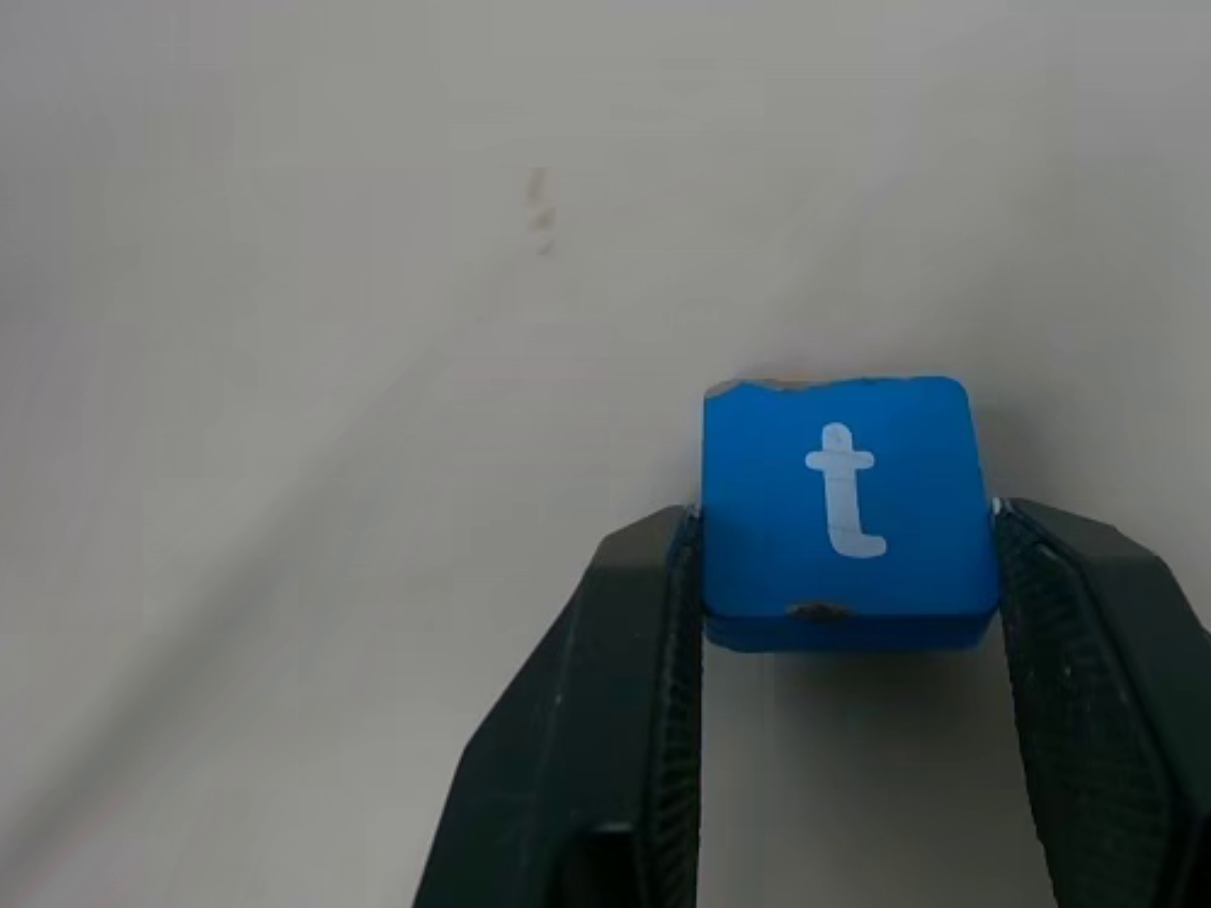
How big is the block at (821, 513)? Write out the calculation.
True size ≈ 2.9 cm
Opposite edges: (702, 513), (988, 513)
Size in the image = 988 - 702 = 286 px
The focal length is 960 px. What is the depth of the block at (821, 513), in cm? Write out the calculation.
Depth = focal length · true size / size in the image = 960 · 2.9 / 286 = 9.7 cm
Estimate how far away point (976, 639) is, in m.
0.098
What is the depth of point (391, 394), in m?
0.136
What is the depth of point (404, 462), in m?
0.131
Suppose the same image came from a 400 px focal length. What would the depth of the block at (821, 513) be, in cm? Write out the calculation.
Depth = focal length · true size / size in the image = 400 · 2.9 / 286 = 4.1 cm
